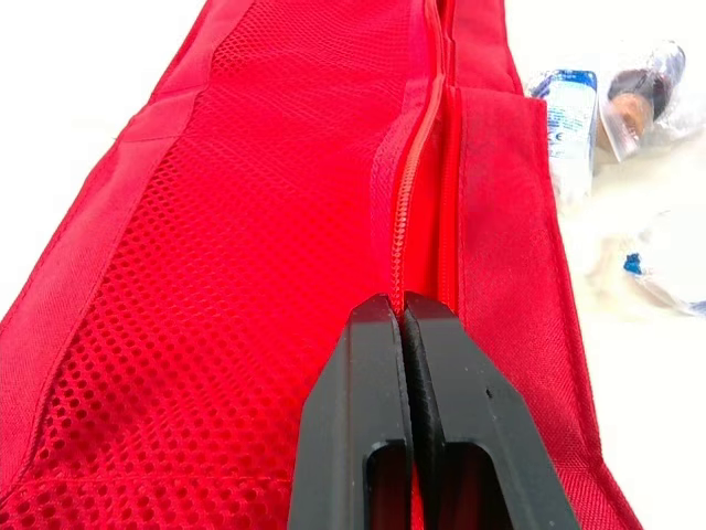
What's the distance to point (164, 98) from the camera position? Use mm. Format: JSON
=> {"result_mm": 185}
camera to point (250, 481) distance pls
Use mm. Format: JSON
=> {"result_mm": 94}
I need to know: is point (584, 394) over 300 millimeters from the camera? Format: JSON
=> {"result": false}
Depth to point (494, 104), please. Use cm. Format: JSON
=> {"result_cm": 15.3}
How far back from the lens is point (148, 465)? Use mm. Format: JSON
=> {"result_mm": 100}
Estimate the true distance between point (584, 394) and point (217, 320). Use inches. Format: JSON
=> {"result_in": 4.0}
